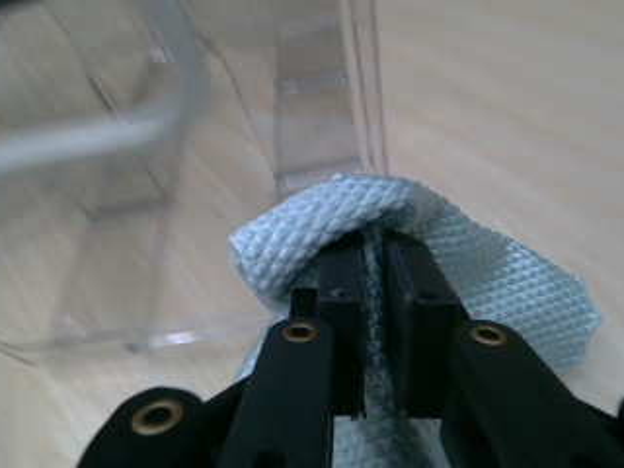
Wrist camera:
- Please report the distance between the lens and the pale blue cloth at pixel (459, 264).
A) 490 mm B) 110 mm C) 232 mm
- B
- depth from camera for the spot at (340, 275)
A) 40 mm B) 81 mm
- B
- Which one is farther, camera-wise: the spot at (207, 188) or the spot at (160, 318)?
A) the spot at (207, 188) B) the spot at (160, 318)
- A
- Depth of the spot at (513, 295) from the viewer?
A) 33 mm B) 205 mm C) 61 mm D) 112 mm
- D
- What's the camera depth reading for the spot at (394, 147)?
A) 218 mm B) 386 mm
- A
